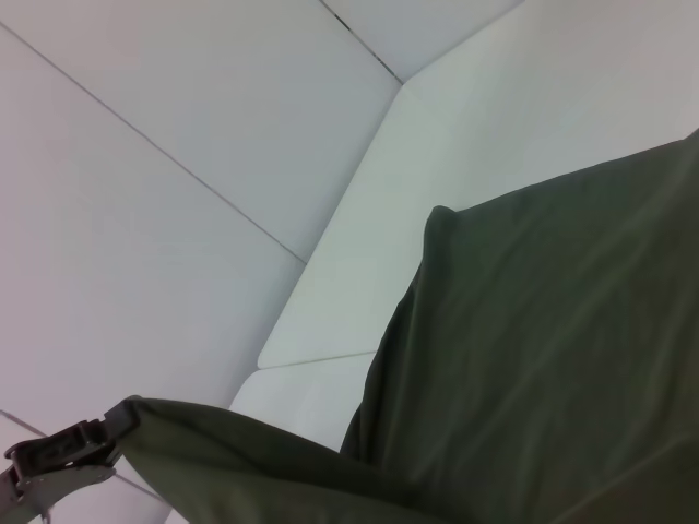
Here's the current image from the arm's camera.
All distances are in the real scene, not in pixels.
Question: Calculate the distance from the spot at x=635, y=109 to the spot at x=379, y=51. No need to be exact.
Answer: 25 inches

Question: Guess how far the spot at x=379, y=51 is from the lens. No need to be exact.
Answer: 45 inches

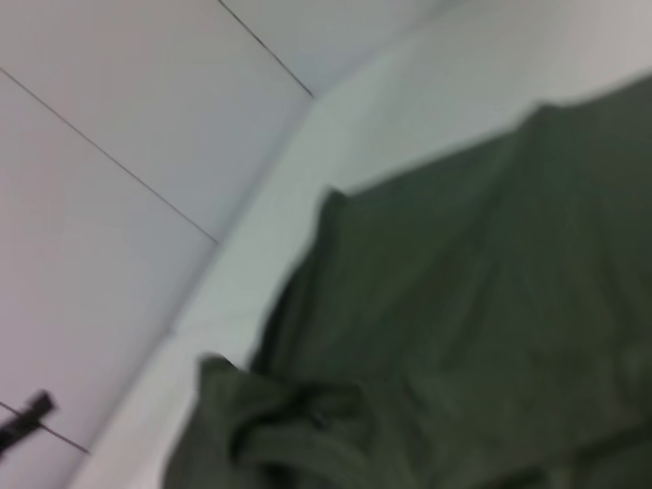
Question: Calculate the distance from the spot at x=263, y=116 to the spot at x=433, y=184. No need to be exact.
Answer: 25 inches

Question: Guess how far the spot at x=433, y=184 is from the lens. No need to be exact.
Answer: 25 inches

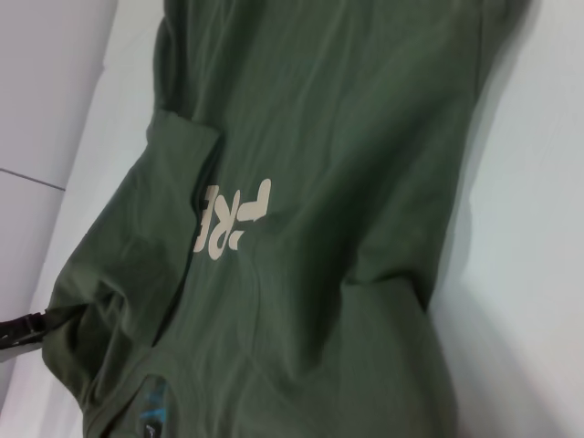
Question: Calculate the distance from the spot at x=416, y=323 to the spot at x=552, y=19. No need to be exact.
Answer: 5 inches

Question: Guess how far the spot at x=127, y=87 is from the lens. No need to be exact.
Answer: 30 inches

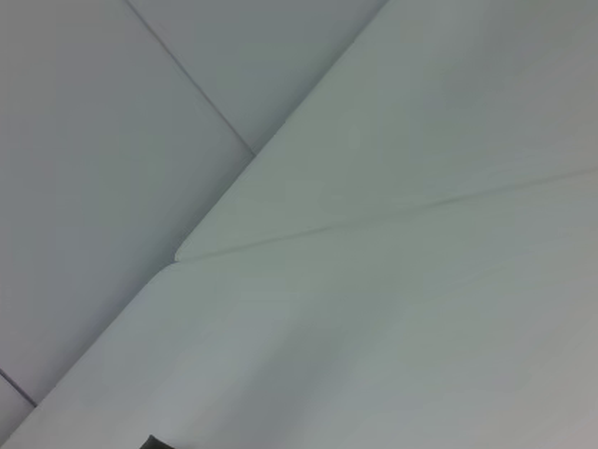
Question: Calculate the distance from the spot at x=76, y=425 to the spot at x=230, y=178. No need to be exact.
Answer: 15 inches

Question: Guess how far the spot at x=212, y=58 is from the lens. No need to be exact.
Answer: 40 inches

